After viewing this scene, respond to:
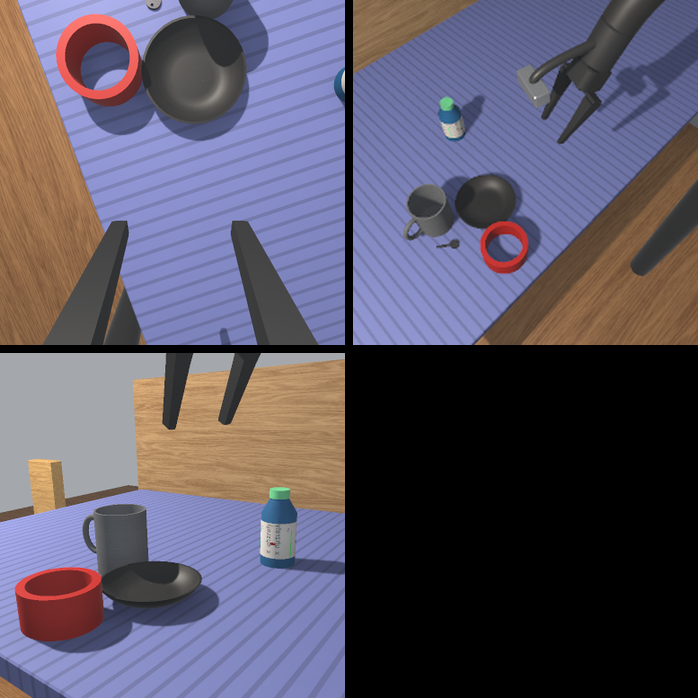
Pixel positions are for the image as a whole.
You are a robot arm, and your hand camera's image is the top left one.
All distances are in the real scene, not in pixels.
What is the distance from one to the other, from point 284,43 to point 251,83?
0.231ft

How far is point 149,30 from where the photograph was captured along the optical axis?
32.5cm

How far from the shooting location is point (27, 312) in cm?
133.1

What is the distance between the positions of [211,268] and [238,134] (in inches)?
7.91

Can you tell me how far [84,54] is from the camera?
0.328 metres

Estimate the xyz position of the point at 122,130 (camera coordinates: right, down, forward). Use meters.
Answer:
(-0.071, -0.059, 0.337)

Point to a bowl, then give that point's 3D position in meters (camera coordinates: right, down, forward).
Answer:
(193,69), at (0.029, -0.140, 0.325)

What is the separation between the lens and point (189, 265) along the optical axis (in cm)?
35.4

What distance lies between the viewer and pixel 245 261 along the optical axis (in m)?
0.096

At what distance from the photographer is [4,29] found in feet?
3.931

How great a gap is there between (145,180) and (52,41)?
227 millimetres

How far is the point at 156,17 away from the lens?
324 millimetres

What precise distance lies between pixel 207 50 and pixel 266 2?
0.338 feet

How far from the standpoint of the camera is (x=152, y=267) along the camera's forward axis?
1.164 ft

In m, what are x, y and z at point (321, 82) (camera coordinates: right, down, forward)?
(0.209, -0.126, 0.330)
